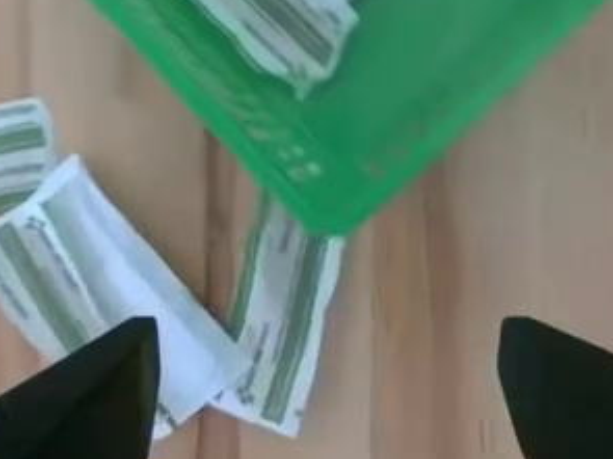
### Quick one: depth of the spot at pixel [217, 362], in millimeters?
In camera coordinates, the spot at pixel [217, 362] has a depth of 213mm.

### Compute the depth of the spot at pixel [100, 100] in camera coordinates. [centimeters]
The camera is separated from the spot at pixel [100, 100] by 21.6cm.

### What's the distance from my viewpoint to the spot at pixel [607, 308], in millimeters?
The distance from the camera to the spot at pixel [607, 308] is 206mm.

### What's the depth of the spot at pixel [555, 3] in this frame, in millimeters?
The spot at pixel [555, 3] is at a depth of 158mm.

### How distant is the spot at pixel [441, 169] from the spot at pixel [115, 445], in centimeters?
A straight line from the spot at pixel [115, 445] to the spot at pixel [441, 169] would be 14.8cm long.

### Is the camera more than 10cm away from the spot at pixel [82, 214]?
yes

